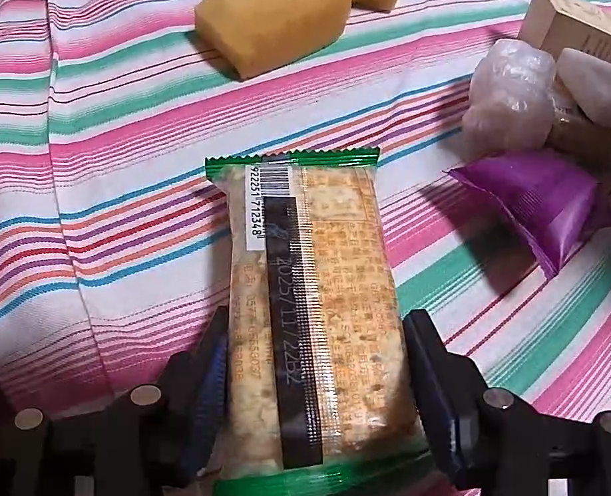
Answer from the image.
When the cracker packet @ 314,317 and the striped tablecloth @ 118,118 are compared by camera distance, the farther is the striped tablecloth.
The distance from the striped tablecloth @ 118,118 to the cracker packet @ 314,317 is five inches.
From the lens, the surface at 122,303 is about five inches away.
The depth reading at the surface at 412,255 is six inches.
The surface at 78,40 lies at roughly seven inches from the camera.
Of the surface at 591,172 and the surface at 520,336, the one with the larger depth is the surface at 591,172.
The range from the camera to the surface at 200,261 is five inches.
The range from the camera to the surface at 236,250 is five inches.
